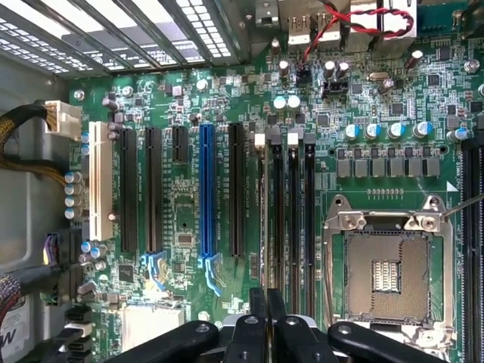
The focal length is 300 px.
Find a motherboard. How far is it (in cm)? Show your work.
Location: (281, 173)
Opposite edges: (69, 196), (462, 199)
Size in pixels = √((462 - 69)² + (199 - 196)²) = 393 px
Real size ≈ 27.1 cm
Distance = focal length × real size / size in pixels = 300 × 27.1 / 393 = 20.7 cm
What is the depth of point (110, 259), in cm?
22.7
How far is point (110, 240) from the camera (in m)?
0.23
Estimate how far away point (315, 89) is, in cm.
19.8
